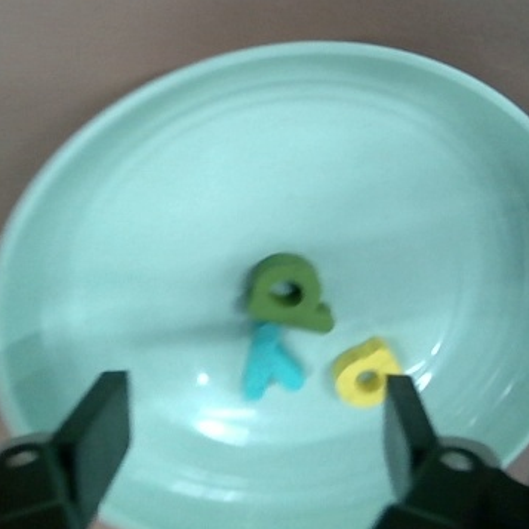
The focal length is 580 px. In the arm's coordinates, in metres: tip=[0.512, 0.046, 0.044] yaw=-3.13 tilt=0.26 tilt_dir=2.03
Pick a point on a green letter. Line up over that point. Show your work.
Green letter: pixel (288, 292)
Where the gripper would land: (253, 321)
Error right in the picture ≈ 0.013 m
Error up in the picture ≈ 0.008 m
Picture right, in the arm's axes = (cos(yaw), sin(yaw)) = (cos(-3.13), sin(-3.13)) = (-1.000, -0.012)
Picture up, in the arm's axes = (-sin(yaw), cos(yaw)) = (0.012, -1.000)
Move = error right × picture right + error up × picture up = 0.013 × (-1.000, -0.012) + 0.008 × (0.012, -1.000) = (-0.013, -0.008) m
New position = tip + move = (0.512, 0.046) + (-0.013, -0.008) = (0.499, 0.038) m
Distance to move = √((-0.013)² + (-0.008)²) = 0.015 m
Lined up to begin with (within 0.02 m)? 0.015 < 0.02, so yes
